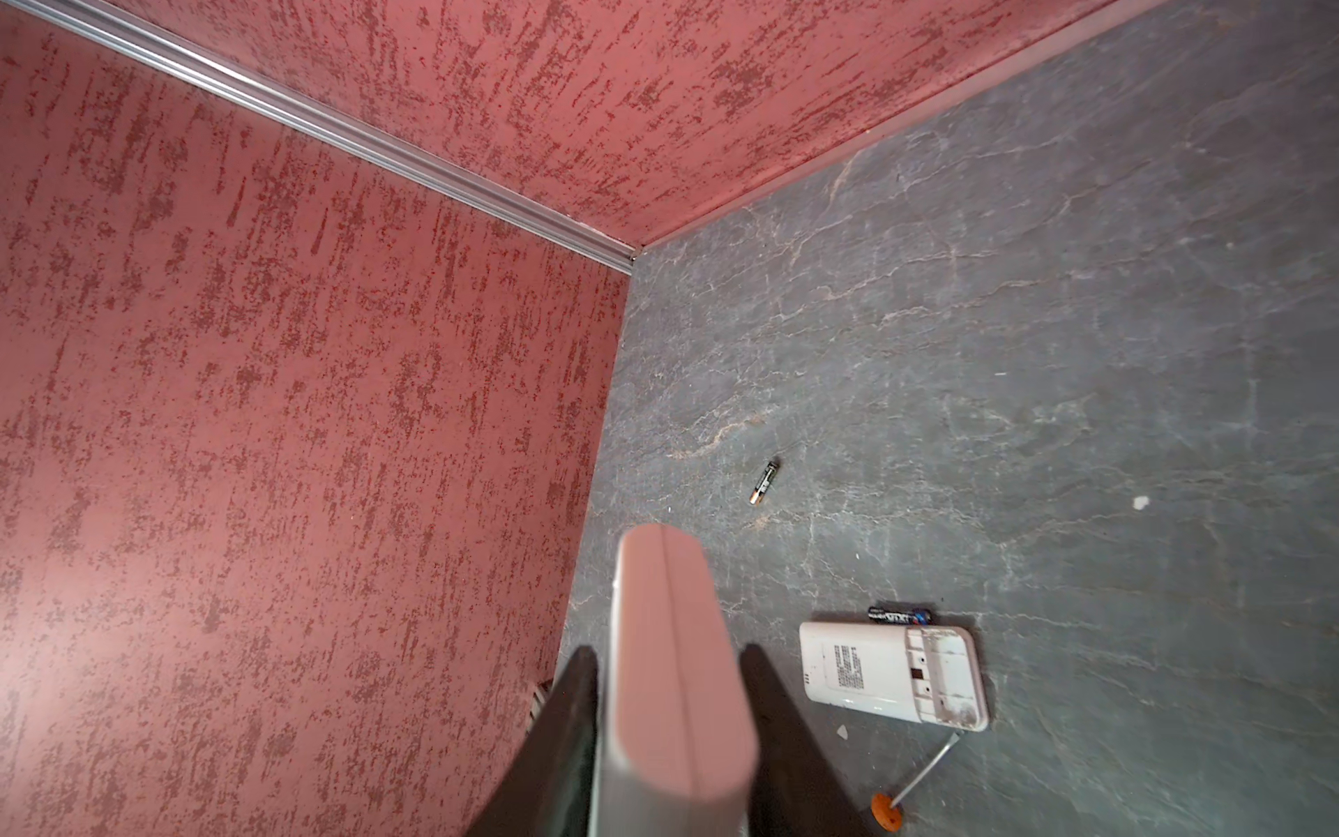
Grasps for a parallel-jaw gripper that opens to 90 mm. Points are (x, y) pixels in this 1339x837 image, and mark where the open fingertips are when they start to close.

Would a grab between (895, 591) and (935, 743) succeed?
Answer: Yes

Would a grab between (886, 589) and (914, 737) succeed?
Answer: Yes

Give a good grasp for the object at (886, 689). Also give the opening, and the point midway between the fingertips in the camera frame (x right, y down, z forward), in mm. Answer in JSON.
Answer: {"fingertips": [[875, 589], [892, 731]], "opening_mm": 86, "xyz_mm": [159, 169, 337]}

